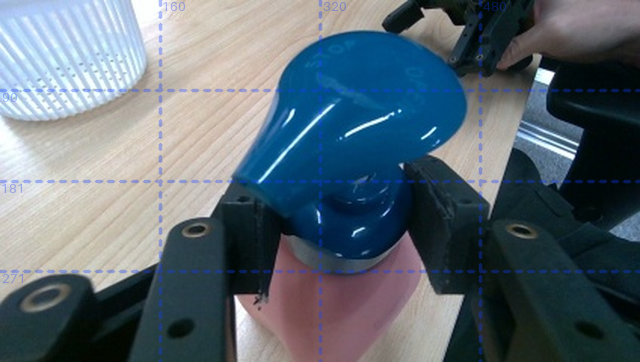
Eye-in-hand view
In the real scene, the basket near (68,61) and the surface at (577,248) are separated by 40.1 centimetres, point to point.
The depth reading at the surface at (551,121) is 116.7 centimetres.
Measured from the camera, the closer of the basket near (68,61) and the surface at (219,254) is the surface at (219,254).
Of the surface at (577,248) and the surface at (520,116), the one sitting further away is the surface at (520,116).
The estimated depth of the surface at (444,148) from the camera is 27.5 centimetres.
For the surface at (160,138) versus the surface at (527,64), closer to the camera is the surface at (160,138).
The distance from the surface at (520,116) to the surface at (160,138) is 31.7 centimetres.
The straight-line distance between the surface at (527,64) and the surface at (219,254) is 37.7 centimetres.
